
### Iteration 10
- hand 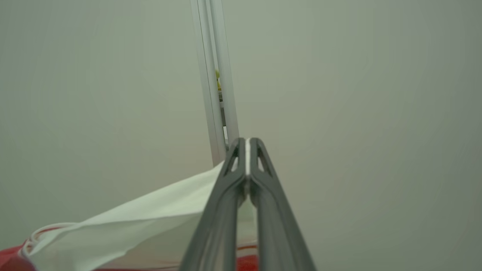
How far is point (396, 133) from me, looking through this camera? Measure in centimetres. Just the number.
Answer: 47.2
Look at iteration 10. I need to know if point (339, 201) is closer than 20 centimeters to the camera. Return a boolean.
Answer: False
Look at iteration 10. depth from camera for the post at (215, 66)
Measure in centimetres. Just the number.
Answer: 56.7

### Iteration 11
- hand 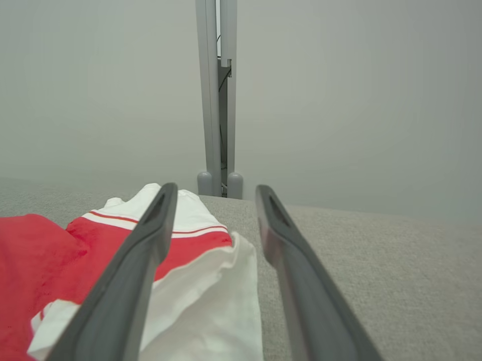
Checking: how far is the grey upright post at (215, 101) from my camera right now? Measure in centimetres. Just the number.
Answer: 53.2
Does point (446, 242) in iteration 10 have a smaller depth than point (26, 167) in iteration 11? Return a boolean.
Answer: True
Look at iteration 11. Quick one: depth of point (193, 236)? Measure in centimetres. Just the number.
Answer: 25.2
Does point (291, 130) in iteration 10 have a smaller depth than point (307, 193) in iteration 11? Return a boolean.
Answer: True
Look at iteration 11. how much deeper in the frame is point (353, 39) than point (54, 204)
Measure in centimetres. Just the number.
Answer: 12.3
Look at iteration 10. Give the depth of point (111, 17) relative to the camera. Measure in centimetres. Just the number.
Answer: 61.5
